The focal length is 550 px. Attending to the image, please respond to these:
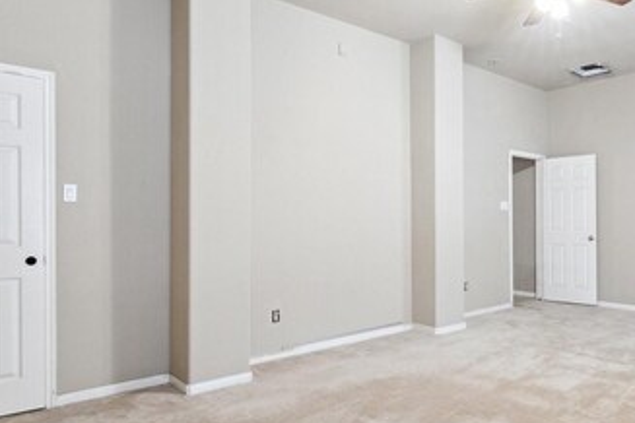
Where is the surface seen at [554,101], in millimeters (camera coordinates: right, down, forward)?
(3469, -1607, 7591)

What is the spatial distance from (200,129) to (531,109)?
16.8ft

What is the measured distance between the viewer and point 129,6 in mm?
4274

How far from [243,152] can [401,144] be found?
212 cm

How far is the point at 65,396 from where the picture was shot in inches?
156

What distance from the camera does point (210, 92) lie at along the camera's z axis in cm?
419

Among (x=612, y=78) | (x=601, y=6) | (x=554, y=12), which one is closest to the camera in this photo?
(x=554, y=12)

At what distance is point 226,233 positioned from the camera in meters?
4.24

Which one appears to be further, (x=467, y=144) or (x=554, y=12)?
(x=467, y=144)

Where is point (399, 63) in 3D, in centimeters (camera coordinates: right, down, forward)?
(90, -159, 589)

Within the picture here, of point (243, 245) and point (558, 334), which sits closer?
point (243, 245)

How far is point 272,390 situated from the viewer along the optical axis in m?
4.01

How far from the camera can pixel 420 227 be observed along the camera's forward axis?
5.80 metres

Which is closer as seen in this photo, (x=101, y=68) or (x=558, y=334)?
(x=101, y=68)

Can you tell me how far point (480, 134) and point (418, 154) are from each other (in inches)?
57.1

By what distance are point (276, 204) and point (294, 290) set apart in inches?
30.8

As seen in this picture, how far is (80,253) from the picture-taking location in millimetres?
4080

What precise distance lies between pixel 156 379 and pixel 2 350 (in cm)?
97

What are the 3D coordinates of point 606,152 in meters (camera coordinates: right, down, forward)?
(3.92, -0.81, 6.89)

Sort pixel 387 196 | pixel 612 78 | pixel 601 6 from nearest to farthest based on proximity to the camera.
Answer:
pixel 601 6
pixel 387 196
pixel 612 78

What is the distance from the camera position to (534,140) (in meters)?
7.47

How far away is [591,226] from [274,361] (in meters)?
4.72

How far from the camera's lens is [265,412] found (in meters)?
3.58
